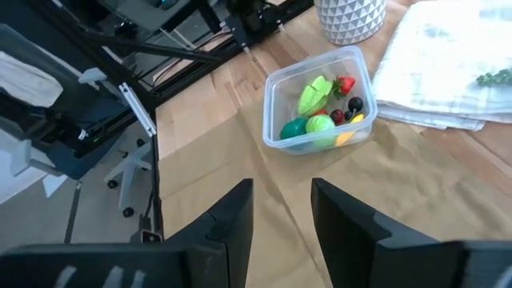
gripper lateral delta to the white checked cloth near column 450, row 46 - 28.9 centimeters to the right
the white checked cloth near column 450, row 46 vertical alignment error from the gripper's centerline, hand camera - 5.8 centimeters up
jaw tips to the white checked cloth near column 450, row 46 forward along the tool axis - 34.0 centimeters
